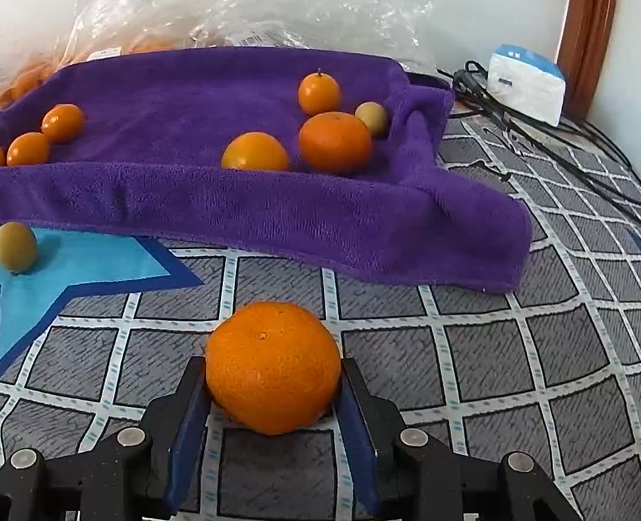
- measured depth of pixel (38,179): 6 inches
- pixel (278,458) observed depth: 4 inches
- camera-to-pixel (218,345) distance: 4 inches
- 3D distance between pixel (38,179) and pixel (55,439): 5 inches
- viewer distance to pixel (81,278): 6 inches
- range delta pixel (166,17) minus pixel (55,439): 9 inches
